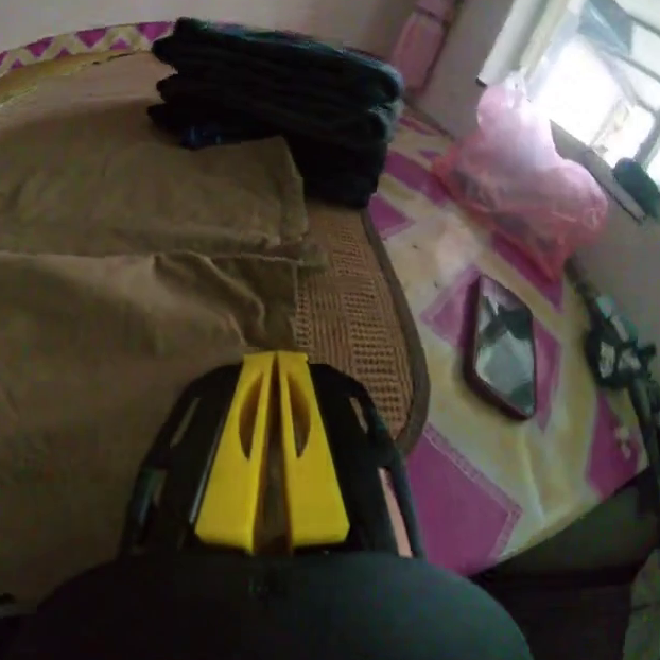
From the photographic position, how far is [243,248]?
10.28 inches

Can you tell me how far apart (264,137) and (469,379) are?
357 millimetres

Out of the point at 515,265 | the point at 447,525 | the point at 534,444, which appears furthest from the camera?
the point at 515,265

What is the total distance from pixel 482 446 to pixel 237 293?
9.74 inches

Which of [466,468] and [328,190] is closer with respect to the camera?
[466,468]

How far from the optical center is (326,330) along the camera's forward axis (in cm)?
24.6

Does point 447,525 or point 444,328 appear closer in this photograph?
point 447,525

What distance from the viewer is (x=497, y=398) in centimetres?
27.3

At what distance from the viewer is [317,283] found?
27.3cm

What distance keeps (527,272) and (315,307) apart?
0.44m

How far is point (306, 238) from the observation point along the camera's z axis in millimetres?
303

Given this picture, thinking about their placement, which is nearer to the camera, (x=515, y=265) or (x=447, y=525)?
(x=447, y=525)

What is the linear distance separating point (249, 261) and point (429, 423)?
0.20m

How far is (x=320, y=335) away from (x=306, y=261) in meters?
0.08

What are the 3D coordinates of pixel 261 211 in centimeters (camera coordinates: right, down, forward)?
(-6.9, -12.6, 30.2)

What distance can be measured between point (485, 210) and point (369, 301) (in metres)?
0.42

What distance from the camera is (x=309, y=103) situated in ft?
0.95

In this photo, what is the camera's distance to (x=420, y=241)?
391 millimetres

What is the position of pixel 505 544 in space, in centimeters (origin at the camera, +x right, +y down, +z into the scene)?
(16.1, 17.7, 19.9)

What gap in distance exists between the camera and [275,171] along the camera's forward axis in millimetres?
334

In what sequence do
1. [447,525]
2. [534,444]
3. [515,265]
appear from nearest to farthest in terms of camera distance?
[447,525] → [534,444] → [515,265]

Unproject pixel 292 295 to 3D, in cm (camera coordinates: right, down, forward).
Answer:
(-2.9, -2.7, 23.7)

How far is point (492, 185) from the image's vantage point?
20.44 inches
